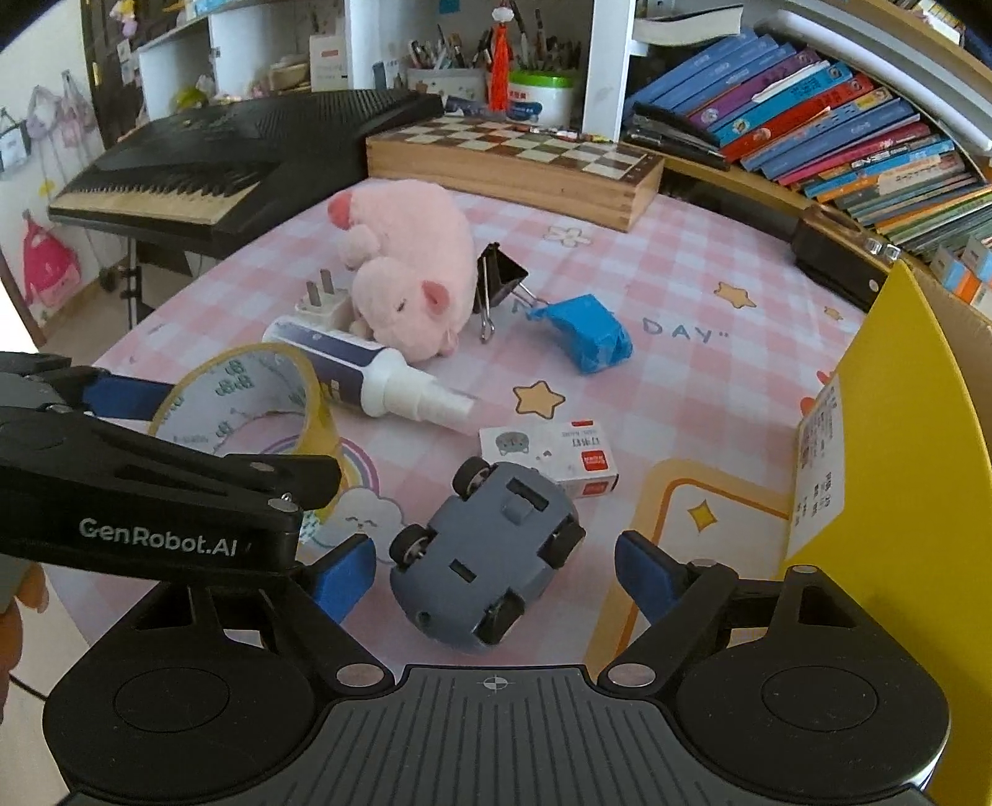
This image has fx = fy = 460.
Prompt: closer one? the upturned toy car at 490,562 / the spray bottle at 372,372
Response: The upturned toy car.

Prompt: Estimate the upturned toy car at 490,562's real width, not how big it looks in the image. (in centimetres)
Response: 3.9 cm.

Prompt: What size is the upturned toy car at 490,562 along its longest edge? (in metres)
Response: 0.058 m.

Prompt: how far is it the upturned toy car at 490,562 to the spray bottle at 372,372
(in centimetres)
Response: 10.4 cm.

